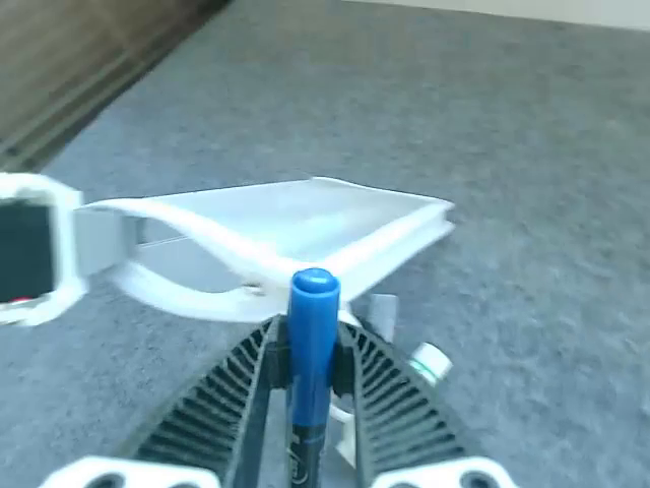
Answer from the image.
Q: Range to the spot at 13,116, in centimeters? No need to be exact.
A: I'd estimate 55 cm.
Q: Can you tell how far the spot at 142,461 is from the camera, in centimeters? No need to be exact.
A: The spot at 142,461 sits about 8 cm away.
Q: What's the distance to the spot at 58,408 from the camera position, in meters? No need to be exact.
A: It's roughly 0.35 m from the lens.
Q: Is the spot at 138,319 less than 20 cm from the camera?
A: no
